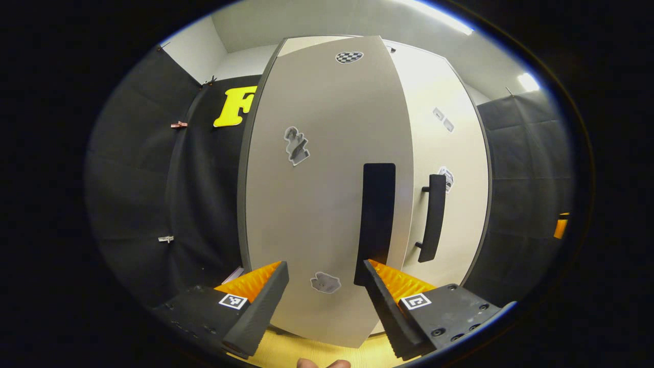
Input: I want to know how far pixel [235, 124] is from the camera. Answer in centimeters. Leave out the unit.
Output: 73.9
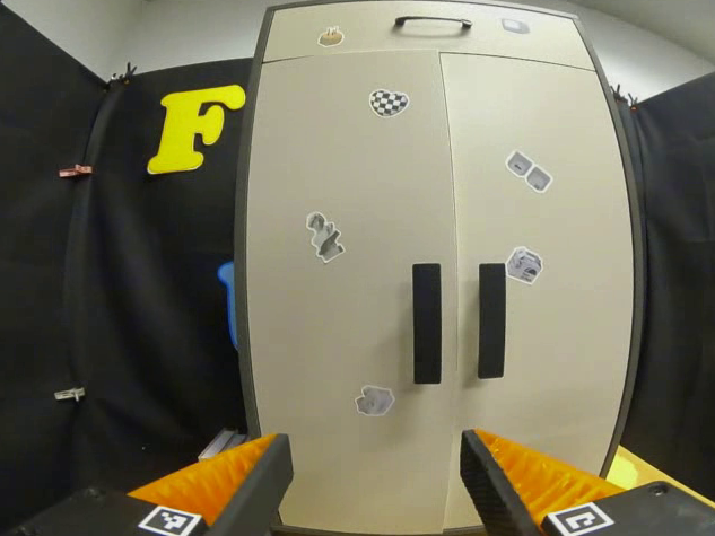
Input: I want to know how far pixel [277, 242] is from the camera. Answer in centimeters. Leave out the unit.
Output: 42.0
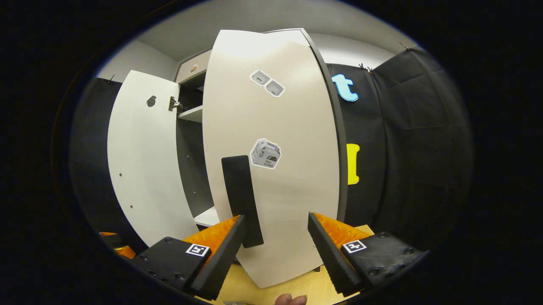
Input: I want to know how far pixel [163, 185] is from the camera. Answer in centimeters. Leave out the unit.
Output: 30.1
